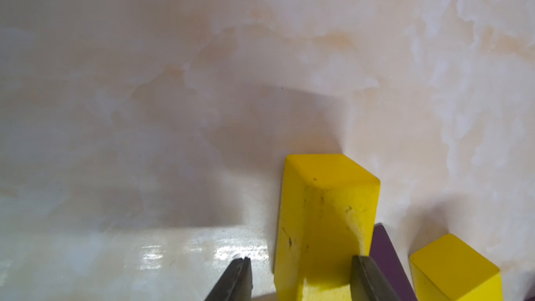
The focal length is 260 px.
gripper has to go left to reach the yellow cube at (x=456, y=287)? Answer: No
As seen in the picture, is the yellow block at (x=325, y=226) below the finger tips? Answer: No
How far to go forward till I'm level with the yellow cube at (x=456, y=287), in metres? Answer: 0.015 m
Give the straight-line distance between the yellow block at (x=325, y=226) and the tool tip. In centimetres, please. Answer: 2.1 cm
